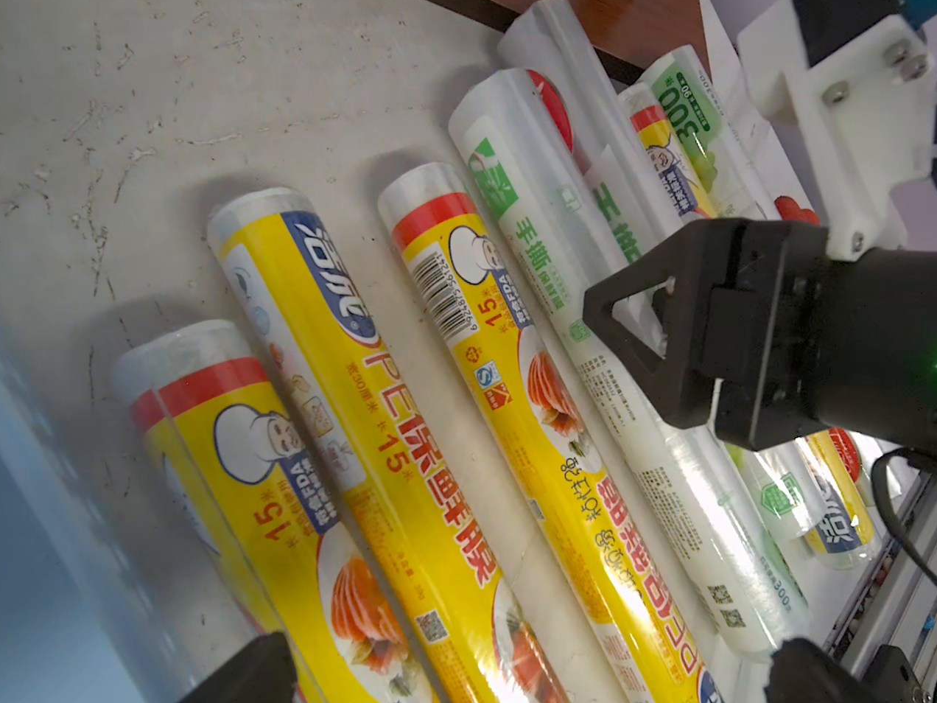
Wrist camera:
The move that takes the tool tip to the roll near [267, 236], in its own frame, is 96 millimeters to the left, 53 millimeters up and 117 millimeters forward.
